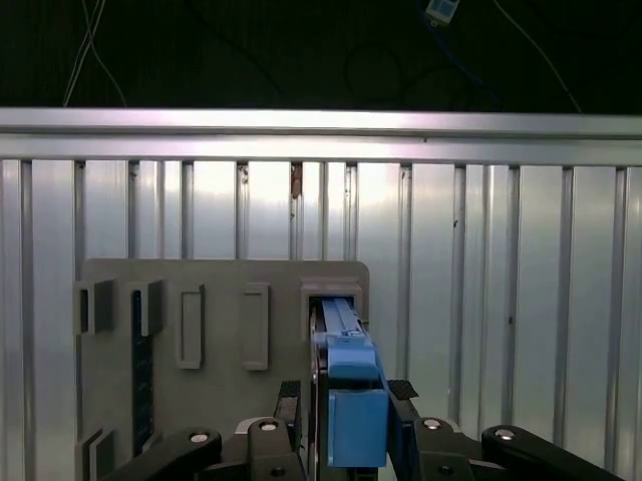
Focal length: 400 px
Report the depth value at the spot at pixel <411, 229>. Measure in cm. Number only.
29.1
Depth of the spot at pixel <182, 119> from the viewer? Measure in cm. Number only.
28.8
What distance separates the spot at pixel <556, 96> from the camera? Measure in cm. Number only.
111.7
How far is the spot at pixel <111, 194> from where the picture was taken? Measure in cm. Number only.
29.1
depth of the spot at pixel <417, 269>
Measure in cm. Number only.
29.3
